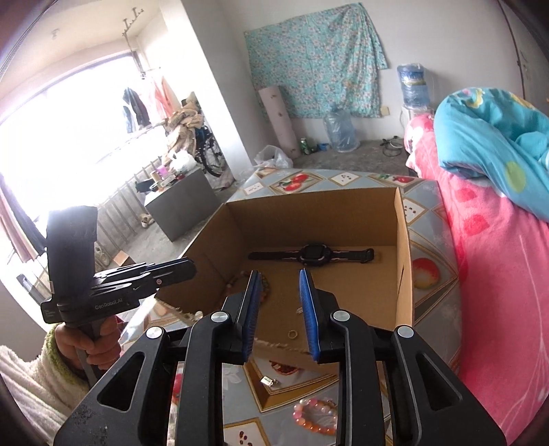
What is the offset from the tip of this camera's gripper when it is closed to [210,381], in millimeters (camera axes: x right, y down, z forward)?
(-21, 8, -83)

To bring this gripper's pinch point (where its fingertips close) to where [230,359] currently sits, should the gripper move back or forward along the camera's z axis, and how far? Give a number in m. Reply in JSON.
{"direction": "back", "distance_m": 0.065}

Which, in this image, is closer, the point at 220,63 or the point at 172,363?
the point at 172,363

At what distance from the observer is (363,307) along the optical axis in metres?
0.255

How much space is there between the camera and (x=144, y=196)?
7.652ft

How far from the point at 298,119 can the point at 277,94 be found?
377 millimetres

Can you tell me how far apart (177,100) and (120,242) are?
1917 mm

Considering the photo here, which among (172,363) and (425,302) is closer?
(172,363)

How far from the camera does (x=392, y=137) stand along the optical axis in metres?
1.782

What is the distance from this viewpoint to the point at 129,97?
1571mm

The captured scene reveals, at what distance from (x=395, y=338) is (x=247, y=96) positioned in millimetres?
2253

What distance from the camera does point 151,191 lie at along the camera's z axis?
162.8 cm

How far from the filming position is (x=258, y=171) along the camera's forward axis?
0.790m

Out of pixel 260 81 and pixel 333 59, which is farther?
pixel 260 81

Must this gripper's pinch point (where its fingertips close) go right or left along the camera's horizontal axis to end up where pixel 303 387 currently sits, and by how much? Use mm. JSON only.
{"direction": "right", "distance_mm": 27}

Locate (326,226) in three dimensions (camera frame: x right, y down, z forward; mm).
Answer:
(76, 1, 337)

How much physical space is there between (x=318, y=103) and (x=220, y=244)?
198.7cm

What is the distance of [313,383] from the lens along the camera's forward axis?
198 mm

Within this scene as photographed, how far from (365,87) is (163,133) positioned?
2478 millimetres

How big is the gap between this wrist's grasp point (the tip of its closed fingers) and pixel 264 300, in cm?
21.1

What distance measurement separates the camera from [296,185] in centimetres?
58.0

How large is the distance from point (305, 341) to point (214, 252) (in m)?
0.209

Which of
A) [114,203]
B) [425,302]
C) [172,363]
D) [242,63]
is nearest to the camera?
[172,363]

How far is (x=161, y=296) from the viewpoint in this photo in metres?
0.243

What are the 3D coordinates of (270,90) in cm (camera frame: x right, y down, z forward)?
(-8.6, -129.8, 172.1)

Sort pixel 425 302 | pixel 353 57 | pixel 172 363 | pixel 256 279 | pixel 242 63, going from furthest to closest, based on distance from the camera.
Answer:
pixel 242 63 > pixel 353 57 > pixel 425 302 > pixel 256 279 > pixel 172 363

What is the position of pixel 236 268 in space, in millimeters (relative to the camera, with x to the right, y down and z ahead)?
(-84, 82, 398)
